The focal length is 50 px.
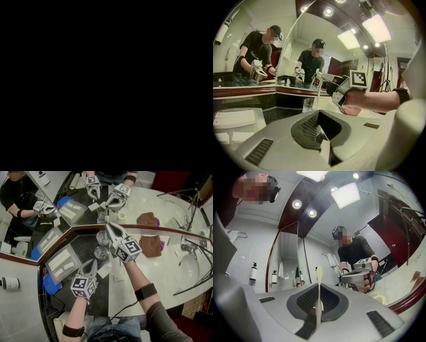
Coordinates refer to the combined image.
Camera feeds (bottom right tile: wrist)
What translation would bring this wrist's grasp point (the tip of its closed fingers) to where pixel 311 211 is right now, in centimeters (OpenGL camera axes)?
(-13.2, 80.6, -53.2)

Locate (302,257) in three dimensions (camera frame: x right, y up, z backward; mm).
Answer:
(-289, 0, -799)

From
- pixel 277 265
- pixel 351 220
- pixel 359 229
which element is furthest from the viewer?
pixel 359 229

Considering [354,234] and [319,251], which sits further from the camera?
[354,234]

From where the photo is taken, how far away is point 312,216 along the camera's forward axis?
0.711 meters

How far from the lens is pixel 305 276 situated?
671mm

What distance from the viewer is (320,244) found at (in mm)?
1428

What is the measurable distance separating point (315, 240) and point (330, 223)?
23.36 inches

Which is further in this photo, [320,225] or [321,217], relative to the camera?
[320,225]

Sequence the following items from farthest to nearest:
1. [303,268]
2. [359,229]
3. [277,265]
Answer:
1. [359,229]
2. [277,265]
3. [303,268]

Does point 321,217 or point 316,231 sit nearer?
point 321,217

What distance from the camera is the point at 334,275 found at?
107.7cm

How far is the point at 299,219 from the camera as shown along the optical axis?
68.8 cm

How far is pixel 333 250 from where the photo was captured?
1801 mm

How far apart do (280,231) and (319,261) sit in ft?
3.071

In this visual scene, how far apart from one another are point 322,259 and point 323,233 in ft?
2.510

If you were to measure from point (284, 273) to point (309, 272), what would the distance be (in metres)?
1.237

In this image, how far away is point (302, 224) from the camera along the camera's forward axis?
77.3cm

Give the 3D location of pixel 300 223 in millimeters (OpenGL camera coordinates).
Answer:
(-341, 599, -744)

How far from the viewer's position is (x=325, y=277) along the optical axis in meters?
0.868

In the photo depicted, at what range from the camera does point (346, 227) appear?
128.2 centimetres

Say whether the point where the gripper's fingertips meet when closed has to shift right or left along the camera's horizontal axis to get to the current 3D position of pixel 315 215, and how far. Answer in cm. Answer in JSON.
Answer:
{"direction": "left", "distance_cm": 7.0}

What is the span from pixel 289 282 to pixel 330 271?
129.6cm

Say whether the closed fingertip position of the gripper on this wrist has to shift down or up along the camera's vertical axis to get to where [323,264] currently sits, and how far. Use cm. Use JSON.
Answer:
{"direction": "down", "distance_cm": 7.8}

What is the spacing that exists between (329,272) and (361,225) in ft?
5.926

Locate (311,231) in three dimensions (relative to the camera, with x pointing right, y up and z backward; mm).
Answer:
(-218, 654, -1188)

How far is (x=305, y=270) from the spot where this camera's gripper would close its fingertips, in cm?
65.3
